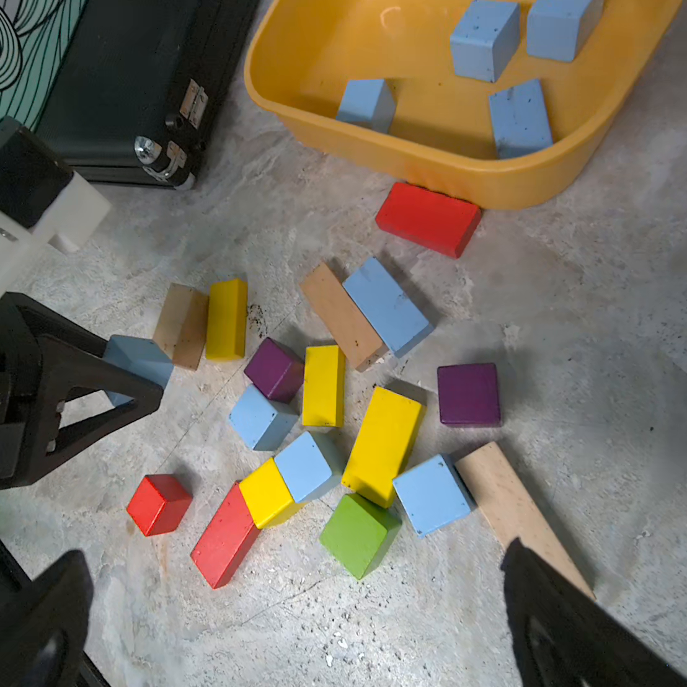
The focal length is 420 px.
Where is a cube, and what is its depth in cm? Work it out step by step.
Location: (485, 40)
Edge pixels: (451, 37), (519, 43)
Size in pixels = √((519 − 451)² + (43 − 37)²) = 68 px
Actual size ≈ 4.4 cm
Distance from the camera = focal length × actual size ÷ size in pixels = 420 × 4.4 ÷ 68 = 27.2 cm
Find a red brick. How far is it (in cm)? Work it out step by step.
Location: (423, 216)
Edge pixels: (385, 201), (472, 234)
Size in pixels = √((472 − 385)² + (234 − 201)²) = 93 px
Actual size ≈ 6.1 cm
Distance from the camera = focal length × actual size ÷ size in pixels = 420 × 6.1 ÷ 93 = 27.5 cm
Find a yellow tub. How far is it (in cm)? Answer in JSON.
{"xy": [353, 22], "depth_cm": 35.2}
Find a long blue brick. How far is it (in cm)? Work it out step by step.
Location: (394, 317)
Edge pixels: (356, 271), (416, 344)
Size in pixels = √((416 − 356)² + (344 − 271)²) = 94 px
Actual size ≈ 6.2 cm
Distance from the camera = focal length × actual size ÷ size in pixels = 420 × 6.2 ÷ 94 = 27.7 cm
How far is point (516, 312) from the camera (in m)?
0.246
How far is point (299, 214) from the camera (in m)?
0.338
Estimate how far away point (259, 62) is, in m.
0.315
